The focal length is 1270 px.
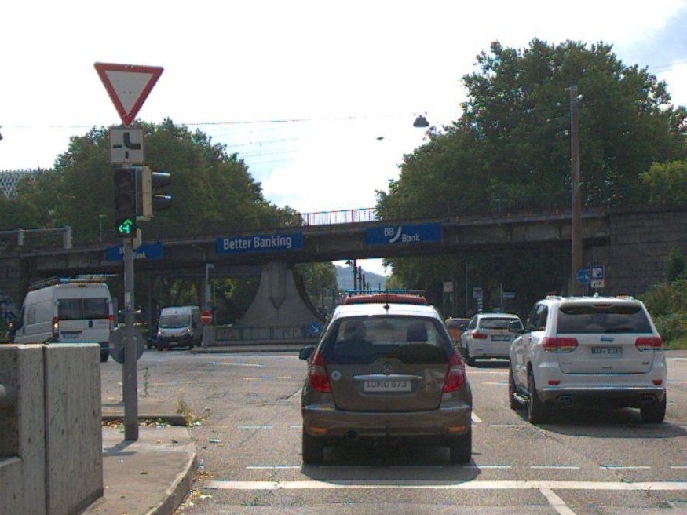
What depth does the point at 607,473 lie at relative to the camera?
37.2 ft

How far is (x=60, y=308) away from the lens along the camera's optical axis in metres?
41.8

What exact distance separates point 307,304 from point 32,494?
228 ft

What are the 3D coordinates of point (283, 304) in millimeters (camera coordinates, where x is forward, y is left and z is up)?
(76819, 3587, -2679)

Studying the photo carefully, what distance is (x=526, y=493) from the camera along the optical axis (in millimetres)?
10302

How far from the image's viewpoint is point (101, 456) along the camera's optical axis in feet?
29.7

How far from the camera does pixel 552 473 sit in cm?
1137

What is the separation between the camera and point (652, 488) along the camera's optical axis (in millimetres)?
10387

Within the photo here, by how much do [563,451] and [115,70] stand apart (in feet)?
24.5

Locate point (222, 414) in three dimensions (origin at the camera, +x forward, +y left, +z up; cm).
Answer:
(1864, 177, -219)

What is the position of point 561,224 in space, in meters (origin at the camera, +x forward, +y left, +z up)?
(65.66, -11.39, 1.63)

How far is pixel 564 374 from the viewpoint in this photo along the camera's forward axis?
695 inches

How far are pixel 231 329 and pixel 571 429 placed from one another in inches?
2310

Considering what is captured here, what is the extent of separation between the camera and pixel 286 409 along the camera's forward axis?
19.4 meters

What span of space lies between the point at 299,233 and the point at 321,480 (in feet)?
209

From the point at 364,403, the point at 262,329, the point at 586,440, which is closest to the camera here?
the point at 364,403

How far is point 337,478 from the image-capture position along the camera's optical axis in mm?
11147

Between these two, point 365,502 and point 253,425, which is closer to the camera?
point 365,502

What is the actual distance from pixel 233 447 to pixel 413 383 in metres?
2.15

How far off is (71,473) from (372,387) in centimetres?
519

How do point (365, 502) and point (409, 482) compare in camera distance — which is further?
point (409, 482)

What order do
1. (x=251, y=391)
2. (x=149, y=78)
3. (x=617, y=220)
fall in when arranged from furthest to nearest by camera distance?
(x=617, y=220) > (x=251, y=391) > (x=149, y=78)

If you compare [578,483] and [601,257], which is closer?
[578,483]
